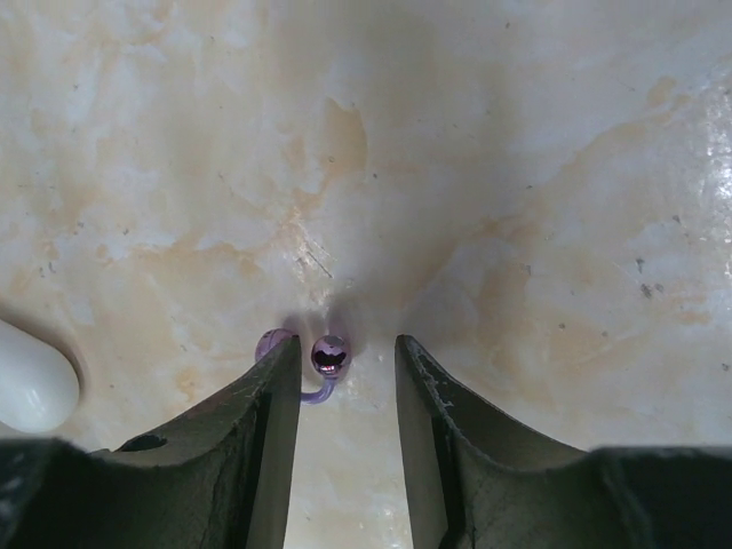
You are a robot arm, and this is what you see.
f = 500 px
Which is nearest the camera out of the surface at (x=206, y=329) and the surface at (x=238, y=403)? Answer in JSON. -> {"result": "surface at (x=238, y=403)"}
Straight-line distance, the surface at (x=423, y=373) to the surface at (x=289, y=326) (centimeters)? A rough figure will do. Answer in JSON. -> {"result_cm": 7}
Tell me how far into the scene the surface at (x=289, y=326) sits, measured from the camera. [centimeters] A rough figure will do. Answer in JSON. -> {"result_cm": 16}
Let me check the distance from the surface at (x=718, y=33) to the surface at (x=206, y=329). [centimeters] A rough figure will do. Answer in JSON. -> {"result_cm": 17}
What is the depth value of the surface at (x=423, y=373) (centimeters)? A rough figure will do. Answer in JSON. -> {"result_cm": 11}
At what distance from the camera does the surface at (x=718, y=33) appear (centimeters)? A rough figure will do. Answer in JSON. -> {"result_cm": 10}
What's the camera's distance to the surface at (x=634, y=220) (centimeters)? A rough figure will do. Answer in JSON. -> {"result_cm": 12}
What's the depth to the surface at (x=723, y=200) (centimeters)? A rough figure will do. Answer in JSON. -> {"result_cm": 11}
